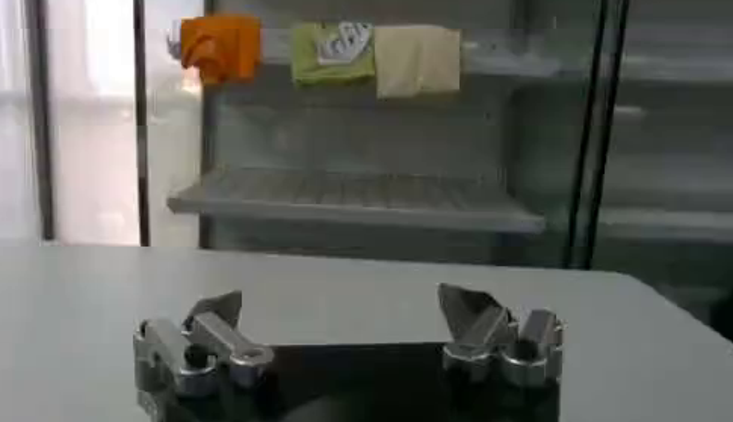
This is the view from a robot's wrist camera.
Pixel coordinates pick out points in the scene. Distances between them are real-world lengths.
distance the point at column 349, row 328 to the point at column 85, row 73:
66.9 inches
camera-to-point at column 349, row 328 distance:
18.7 inches
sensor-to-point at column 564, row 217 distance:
44.8 inches
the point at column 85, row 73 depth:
67.4 inches
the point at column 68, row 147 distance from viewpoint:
69.6 inches
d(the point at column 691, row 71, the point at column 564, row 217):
17.2 inches
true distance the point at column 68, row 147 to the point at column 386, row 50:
52.2 inches
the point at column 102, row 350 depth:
15.9 inches
